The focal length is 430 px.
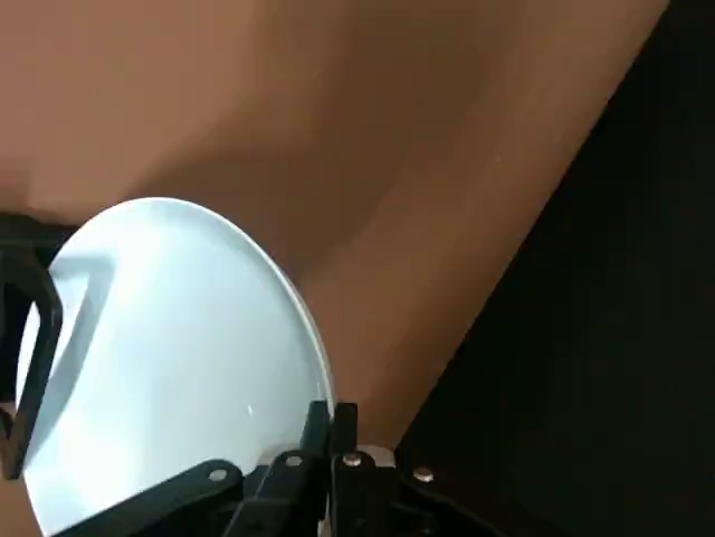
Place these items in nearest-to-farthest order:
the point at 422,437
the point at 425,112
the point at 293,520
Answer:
the point at 293,520 < the point at 425,112 < the point at 422,437

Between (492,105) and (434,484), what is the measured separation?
1.247ft

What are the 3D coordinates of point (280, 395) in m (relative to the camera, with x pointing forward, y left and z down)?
(0.153, 0.028, 0.044)

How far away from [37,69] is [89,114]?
26mm

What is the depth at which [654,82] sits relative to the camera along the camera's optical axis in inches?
19.56

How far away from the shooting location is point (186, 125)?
247 mm

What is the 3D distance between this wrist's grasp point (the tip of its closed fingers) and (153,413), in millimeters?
76

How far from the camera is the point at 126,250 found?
0.163 meters

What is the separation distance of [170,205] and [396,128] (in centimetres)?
23.1

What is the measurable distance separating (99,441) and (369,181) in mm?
258

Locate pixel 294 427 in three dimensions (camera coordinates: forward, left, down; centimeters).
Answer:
(15.4, 2.3, 5.6)

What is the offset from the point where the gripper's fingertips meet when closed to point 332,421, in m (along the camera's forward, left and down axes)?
(-0.022, 0.000, -0.008)

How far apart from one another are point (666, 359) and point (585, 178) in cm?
22.9

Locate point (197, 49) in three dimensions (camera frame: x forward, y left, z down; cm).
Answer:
(22.9, 8.6, -11.8)

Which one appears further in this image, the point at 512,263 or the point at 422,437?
the point at 422,437

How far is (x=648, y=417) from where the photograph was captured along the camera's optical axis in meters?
0.463

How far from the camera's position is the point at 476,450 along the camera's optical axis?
0.601 m

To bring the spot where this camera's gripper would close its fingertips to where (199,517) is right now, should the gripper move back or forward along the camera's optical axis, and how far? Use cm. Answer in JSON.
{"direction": "back", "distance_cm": 6.1}

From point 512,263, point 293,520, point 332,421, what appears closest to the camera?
point 293,520

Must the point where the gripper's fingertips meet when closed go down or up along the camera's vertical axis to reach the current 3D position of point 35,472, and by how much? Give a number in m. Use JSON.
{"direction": "down", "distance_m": 0.027}

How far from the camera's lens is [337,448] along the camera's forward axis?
4.62 inches

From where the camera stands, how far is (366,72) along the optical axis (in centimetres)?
30.0

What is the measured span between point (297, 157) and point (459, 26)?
0.534 feet

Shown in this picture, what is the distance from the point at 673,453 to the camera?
17.59 inches

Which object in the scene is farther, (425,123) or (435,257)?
(435,257)

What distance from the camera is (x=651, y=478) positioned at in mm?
458

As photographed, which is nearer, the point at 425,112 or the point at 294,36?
the point at 294,36
